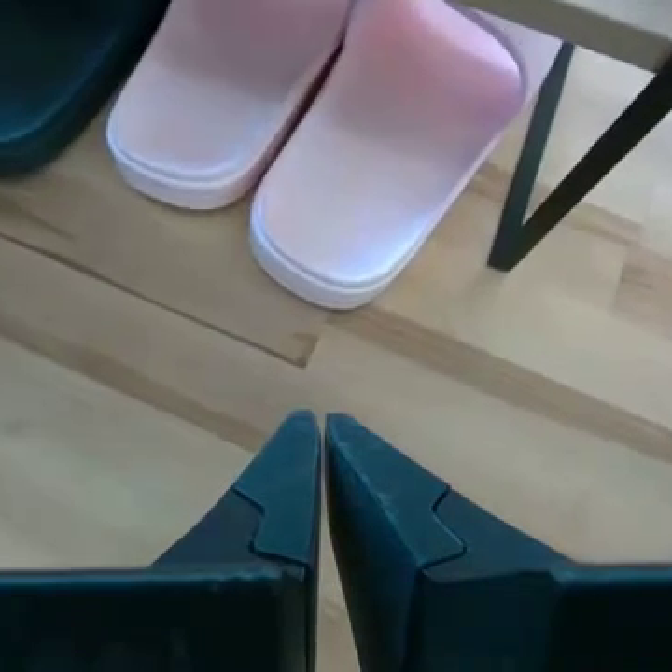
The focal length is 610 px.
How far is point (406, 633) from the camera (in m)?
0.07
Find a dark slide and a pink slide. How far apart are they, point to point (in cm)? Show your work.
Dark slide: pixel (15, 77), depth: about 29.4 cm
Pink slide: pixel (208, 109), depth: about 29.2 cm
Offset across the image: about 9.6 cm
Depth offset = 29.4 - 29.2 = 0.2 cm
Total distance = sqrt(offset across the image^2 + depth offset^2) = sqrt(9.6^2 + 0.2^2) = 9.6 cm
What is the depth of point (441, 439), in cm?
27.8
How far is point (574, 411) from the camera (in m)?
0.28
